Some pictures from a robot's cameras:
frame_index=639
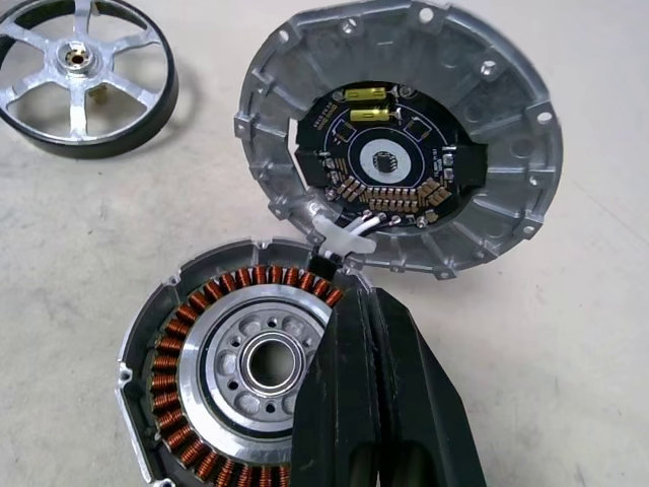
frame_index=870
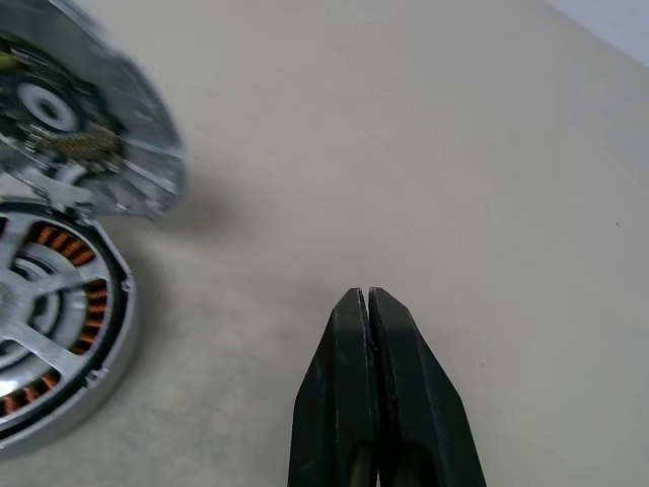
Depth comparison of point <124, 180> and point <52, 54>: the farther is point <124, 180>.
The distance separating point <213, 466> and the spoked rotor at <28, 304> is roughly 8.9 centimetres.
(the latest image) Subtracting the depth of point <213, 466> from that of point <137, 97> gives -3.0 centimetres.
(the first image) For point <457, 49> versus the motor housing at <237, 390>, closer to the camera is point <457, 49>.
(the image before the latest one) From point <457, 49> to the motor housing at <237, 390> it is 11.2 centimetres.
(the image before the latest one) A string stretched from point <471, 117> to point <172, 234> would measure 13.4 centimetres.
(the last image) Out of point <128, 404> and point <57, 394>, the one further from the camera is point <128, 404>.
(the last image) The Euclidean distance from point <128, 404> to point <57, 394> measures 2.7 centimetres.
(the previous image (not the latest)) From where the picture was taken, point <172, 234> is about 17.7 centimetres away.
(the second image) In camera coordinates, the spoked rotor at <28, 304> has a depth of 13.9 centimetres.
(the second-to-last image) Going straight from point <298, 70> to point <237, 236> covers 9.6 centimetres.
